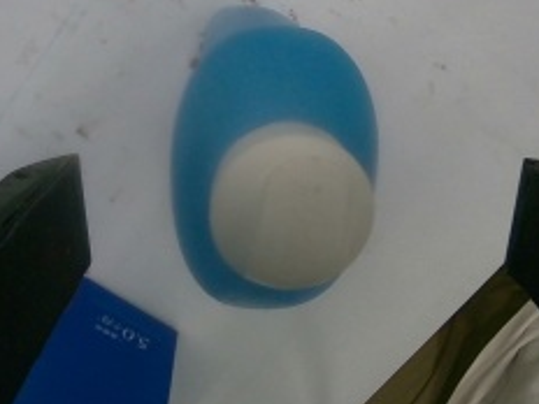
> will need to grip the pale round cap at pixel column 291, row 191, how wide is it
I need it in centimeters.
That'd be about 3.1 centimeters.
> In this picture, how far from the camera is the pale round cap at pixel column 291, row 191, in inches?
Somewhere near 3.6 inches.
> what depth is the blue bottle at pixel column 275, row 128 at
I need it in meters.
Approximately 0.102 meters.
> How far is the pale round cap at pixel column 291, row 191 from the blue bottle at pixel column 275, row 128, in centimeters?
About 1.7 centimeters apart.
